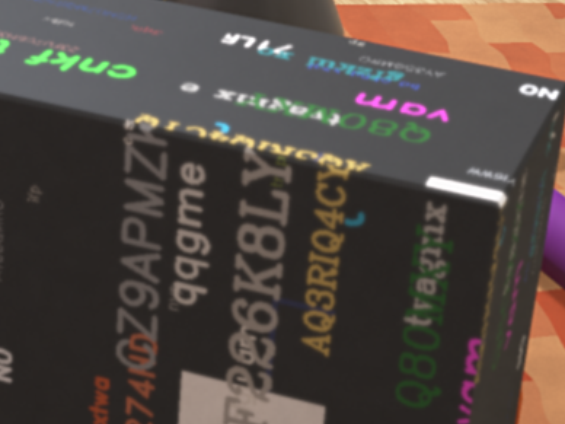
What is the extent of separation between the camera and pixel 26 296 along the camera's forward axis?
349 mm

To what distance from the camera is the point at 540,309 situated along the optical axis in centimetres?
62.8

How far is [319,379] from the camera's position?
1.100 feet

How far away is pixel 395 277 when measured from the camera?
1.057ft

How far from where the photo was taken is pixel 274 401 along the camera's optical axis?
34.0 cm

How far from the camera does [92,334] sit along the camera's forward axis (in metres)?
0.35

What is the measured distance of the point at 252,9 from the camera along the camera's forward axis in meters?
0.51

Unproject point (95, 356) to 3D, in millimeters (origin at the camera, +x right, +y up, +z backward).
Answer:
(-34, -26, -349)

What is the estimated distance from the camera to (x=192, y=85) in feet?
1.13

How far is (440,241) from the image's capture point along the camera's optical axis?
316mm
